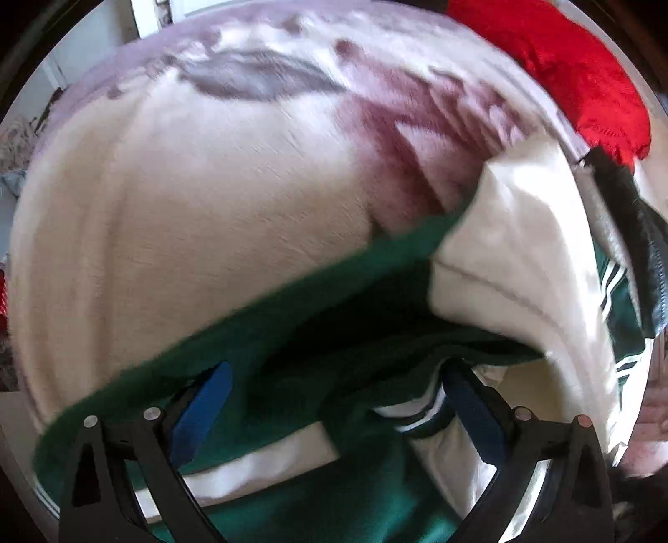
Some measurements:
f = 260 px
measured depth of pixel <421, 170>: 17 centimeters
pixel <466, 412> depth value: 8 centimeters
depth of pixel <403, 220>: 16 centimeters
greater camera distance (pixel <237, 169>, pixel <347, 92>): pixel <347, 92>
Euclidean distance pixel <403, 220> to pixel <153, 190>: 17 centimeters
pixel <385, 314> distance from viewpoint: 14 centimeters
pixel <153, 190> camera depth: 13 centimeters
